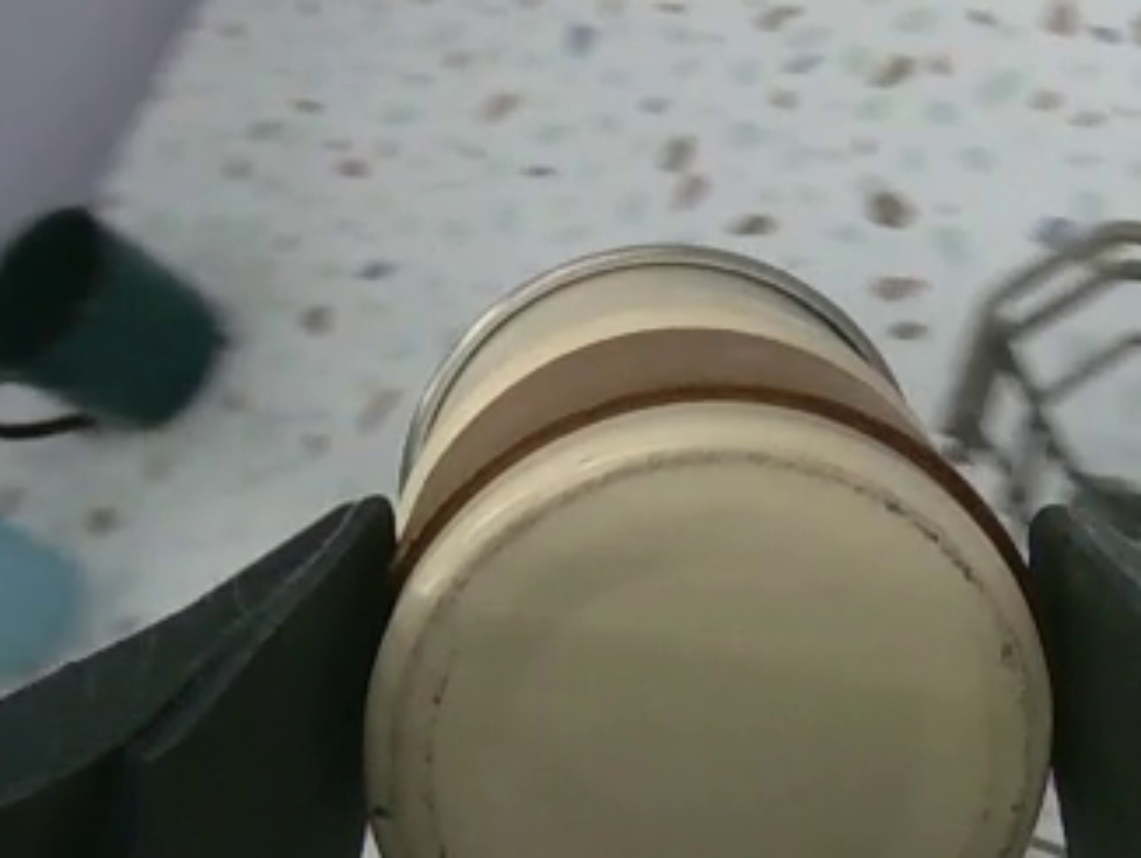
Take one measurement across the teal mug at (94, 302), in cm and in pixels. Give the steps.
Real size ~ 9.8 cm
Opposite edges: (94, 218), (94, 421)
Size in the image = 421 - 218 = 203 px
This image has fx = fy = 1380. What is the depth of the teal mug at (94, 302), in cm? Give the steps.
Distance from the camera = focal length * real size / size in the image = 1380 * 9.8 / 203 = 66.6 cm
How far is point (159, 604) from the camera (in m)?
0.65
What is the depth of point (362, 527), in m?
0.13
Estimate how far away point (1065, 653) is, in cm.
12.5
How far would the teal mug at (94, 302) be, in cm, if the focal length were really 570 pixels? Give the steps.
Distance from the camera = focal length * real size / size in the image = 570 * 9.8 / 203 = 27.5 cm
